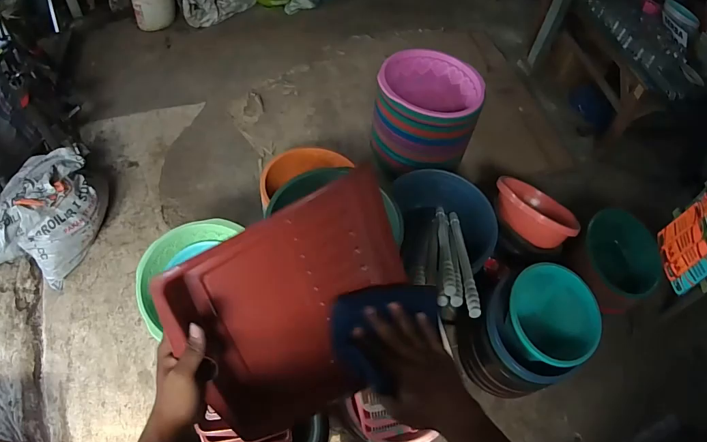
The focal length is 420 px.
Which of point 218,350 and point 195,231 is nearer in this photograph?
point 218,350

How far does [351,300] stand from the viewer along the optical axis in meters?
0.515

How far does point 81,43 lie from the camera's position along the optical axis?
2069 millimetres

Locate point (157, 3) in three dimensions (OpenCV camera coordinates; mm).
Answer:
(-1144, -1288, 2055)

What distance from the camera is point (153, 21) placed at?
2.100m

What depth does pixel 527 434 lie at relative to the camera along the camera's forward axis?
136.9 centimetres

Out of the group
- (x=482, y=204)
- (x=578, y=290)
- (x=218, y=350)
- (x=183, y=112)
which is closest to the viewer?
(x=218, y=350)

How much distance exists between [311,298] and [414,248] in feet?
2.665

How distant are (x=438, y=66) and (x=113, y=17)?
2.088m

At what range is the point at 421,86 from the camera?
162.0 centimetres

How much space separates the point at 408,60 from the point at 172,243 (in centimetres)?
111.9

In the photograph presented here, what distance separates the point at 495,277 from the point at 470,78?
0.736 meters

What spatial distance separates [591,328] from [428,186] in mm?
734

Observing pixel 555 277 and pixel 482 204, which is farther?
pixel 482 204

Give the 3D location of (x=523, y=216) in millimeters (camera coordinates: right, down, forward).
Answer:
(572, -9, 1336)

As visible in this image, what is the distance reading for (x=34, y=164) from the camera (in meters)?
1.309

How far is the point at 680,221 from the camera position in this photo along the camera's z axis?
4.479 feet

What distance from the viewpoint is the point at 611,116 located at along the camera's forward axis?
1.959 meters

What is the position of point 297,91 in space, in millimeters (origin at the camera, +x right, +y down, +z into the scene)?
(-282, -660, 2067)

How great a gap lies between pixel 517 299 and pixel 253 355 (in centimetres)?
91.1

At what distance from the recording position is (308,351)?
49.8 cm

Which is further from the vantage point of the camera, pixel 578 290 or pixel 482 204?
pixel 482 204

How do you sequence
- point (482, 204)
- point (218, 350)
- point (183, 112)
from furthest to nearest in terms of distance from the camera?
1. point (183, 112)
2. point (482, 204)
3. point (218, 350)
